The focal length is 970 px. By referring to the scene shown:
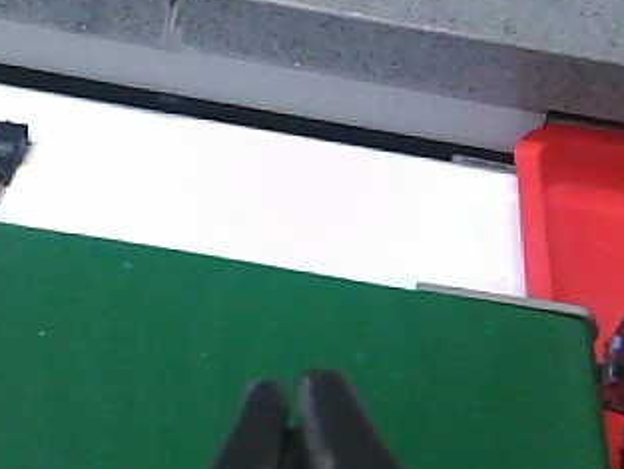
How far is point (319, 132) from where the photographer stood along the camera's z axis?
58.3 centimetres

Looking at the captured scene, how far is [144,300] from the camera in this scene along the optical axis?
1.287 feet

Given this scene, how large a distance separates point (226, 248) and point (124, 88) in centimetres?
13.8

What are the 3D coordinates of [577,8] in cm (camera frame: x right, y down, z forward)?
(14.6, -12.4, 53.4)

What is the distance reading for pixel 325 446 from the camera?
0.312ft

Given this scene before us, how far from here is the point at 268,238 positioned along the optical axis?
0.520 meters

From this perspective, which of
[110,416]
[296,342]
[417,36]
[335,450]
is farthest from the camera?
[417,36]

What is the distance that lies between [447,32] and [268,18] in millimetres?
95

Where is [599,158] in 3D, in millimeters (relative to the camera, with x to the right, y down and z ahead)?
(161, -43, 550)

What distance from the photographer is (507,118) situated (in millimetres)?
555

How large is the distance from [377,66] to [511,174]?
110 millimetres

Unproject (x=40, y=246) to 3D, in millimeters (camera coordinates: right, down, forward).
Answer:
(-113, 5, 405)

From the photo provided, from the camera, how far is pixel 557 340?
1.313 feet

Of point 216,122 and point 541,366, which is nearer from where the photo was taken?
point 541,366

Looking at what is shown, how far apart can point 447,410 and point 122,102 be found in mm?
307

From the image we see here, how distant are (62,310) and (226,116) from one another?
22.9 cm

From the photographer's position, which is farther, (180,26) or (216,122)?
(216,122)

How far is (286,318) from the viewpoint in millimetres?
394

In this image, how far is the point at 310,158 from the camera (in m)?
0.567

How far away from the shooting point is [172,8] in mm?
521

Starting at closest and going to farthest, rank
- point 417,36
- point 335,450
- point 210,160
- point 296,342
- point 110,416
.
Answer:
point 335,450 → point 110,416 → point 296,342 → point 417,36 → point 210,160

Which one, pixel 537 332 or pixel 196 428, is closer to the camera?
pixel 196 428

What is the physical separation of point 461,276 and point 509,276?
0.085 feet
